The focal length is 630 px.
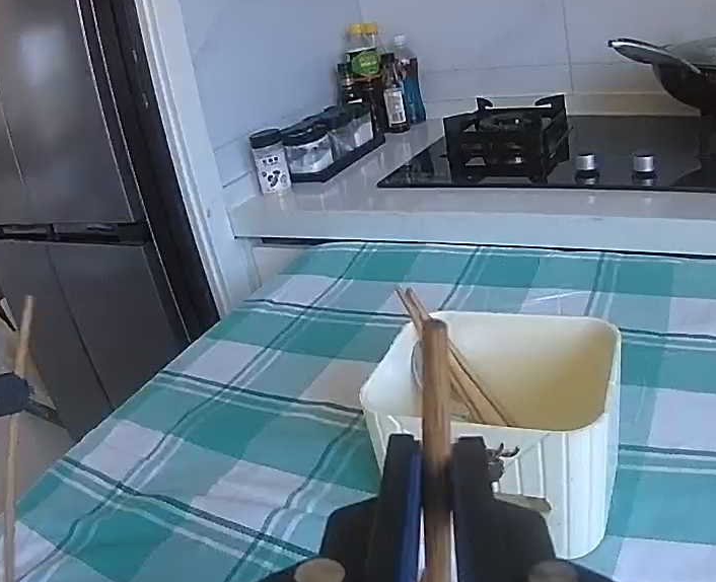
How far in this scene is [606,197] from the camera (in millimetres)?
785

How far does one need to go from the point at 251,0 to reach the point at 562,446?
1000 mm

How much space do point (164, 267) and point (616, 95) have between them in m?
0.965

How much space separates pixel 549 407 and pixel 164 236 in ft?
2.678

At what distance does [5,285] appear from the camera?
5.285 feet

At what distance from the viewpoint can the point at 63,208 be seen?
1.237 metres

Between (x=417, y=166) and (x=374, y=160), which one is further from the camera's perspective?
(x=374, y=160)

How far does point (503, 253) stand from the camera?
2.648 feet

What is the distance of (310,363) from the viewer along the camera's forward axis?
26.98 inches

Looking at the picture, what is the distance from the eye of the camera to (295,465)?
540 millimetres

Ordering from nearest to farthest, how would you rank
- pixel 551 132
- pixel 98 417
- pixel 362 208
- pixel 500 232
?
pixel 500 232 < pixel 362 208 < pixel 551 132 < pixel 98 417

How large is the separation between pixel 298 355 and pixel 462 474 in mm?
609

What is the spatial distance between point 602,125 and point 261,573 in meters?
1.013

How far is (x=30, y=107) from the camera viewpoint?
45.27 inches

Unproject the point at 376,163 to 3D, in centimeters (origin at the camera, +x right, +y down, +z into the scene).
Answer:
(3.3, -23.4, 113.5)

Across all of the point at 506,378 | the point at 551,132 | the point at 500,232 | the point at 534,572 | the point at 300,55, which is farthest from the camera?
the point at 300,55

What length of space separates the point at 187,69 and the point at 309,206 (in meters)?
0.303

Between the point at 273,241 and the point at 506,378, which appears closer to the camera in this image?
the point at 506,378

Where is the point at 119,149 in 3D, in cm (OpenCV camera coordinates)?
(-43.3, -25.0, 104.3)

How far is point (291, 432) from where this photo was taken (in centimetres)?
58.4

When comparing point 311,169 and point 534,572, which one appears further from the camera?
point 311,169

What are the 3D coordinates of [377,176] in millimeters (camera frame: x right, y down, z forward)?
(32, -194, 1051)

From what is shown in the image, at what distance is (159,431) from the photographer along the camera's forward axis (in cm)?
62.3
